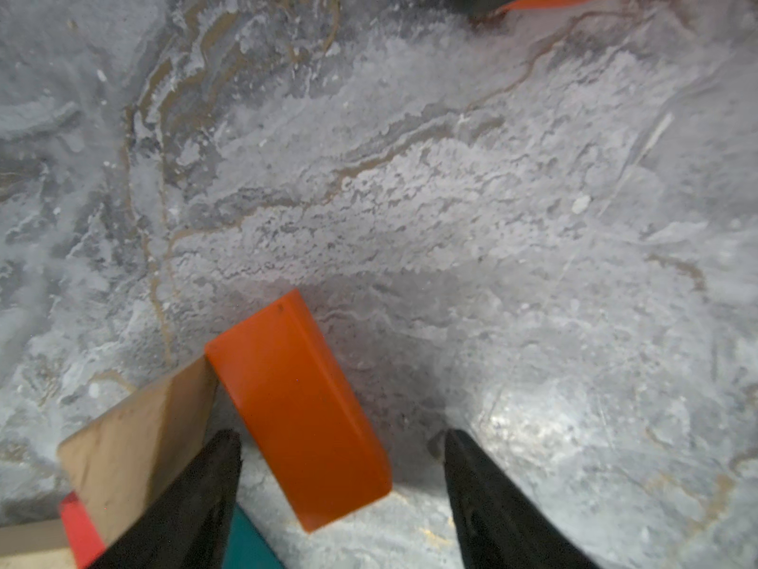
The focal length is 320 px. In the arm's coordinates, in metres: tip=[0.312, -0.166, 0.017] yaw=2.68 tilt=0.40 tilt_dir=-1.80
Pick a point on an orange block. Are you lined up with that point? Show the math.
Orange block: pixel (271, 358)
Where the gripper would land: (342, 448)
Offset right in the image ≈ -0.019 m
Offset up in the image ≈ 0.027 m
Image right, in the arm's axes = (cos(yaw), sin(yaw)) = (cos(2.68), sin(2.68)) = (-0.895, 0.445)
Image up, in the arm's axes = (-sin(yaw), cos(yaw)) = (-0.445, -0.895)
Move = offset right × image right + offset up × image up = -0.019 × (-0.895, 0.445) + 0.027 × (-0.445, -0.895) = (0.005, -0.033) m
New position = tip + move = (0.312, -0.166) + (0.005, -0.033) = (0.317, -0.199) m
Length of the move = √(0.005² + (-0.033)²) = 0.033 m
Lined up (within 0.02 m)? 0.033 ≥ 0.02, so no
